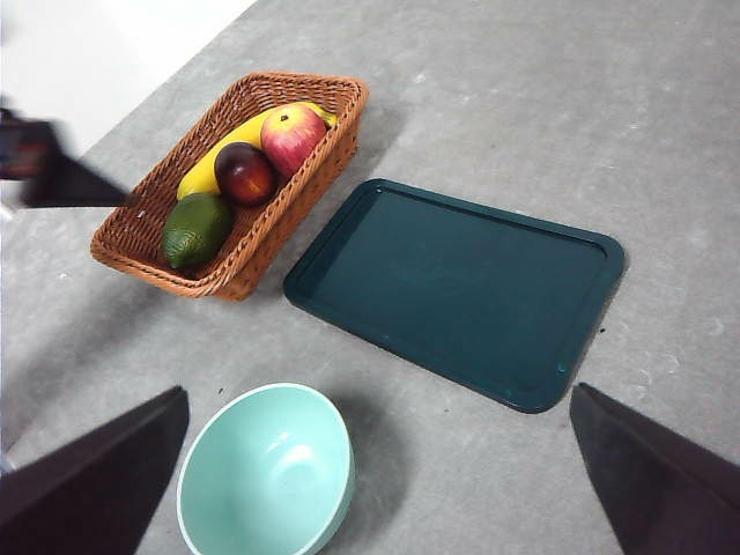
(1) So is the dark green tray located at (x=487, y=295) left of the fingers, or right of them?
Solution: right
(2) Given the gripper's current pointing direction, how far ahead of the fingertips is the dark green tray located at (x=487, y=295)?
Solution: 28.7 cm
